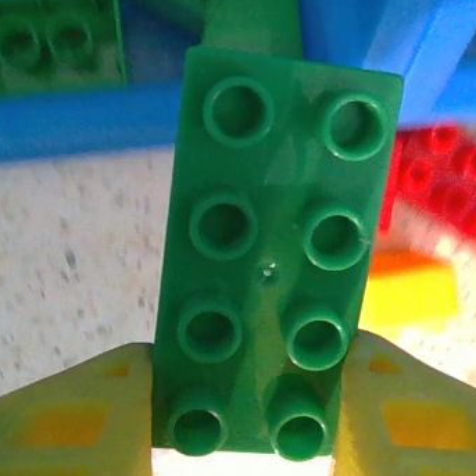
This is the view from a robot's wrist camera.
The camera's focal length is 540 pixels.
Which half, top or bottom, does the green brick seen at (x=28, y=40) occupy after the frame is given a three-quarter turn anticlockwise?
top
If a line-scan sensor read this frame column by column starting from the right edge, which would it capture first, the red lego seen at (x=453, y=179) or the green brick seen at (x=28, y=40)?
the red lego
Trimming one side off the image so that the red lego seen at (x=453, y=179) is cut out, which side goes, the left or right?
right
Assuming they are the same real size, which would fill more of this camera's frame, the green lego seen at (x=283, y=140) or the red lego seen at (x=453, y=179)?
the green lego
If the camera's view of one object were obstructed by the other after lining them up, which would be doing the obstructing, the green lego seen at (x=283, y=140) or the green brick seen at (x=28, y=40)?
the green lego
